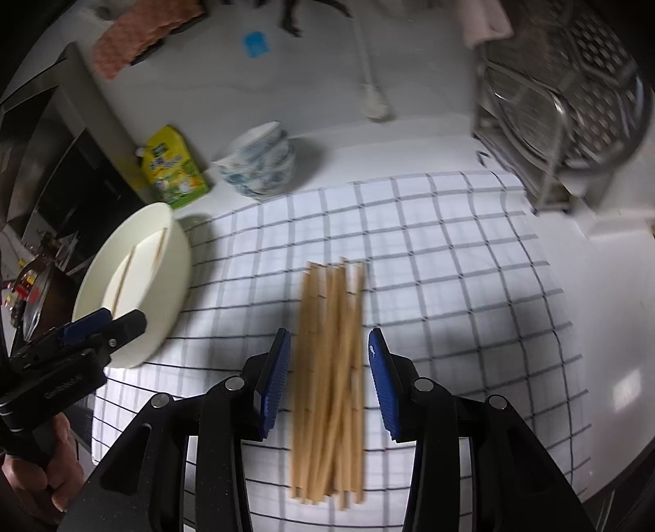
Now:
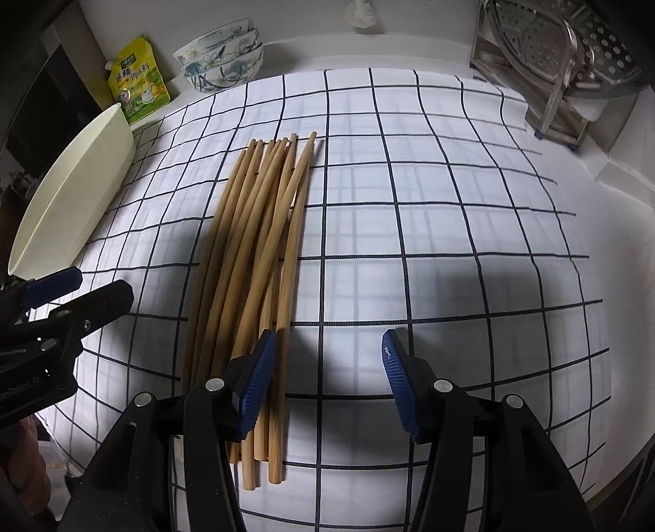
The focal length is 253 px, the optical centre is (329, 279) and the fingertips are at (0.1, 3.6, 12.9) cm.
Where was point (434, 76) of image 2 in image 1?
[446, 182]
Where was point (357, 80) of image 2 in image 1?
[383, 193]
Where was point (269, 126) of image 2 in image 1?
[319, 245]
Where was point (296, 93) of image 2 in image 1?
[334, 208]
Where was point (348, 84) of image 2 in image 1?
[376, 198]
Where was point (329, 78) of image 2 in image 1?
[360, 193]
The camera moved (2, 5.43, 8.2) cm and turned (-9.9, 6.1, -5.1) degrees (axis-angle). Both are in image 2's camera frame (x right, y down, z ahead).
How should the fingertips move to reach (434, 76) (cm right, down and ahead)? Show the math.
Same point in image 1: (446, 182)
Lens distortion: too large to triangulate
Estimated depth ≈ 17.7 cm
Right of the camera ≈ 10.7 cm
Down from the camera ≈ -20.6 cm
From the fingertips = (right, down, depth) - fingertips = (10.7, -20.6, 17.7) - (0.1, 3.6, 12.9) = (10.6, -24.2, 4.8) cm
Between the fingers? no
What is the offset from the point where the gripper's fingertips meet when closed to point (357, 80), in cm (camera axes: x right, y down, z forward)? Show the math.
Same point in image 1: (383, 193)
Lens distortion: too large to triangulate
Estimated depth ≈ 19.8 cm
Right of the camera ≈ 2.9 cm
Down from the camera ≈ -20.3 cm
From the fingertips = (right, down, depth) - fingertips = (2.9, -20.3, 19.8) - (0.1, 3.6, 12.9) = (2.8, -23.9, 6.9) cm
Between the fingers? no
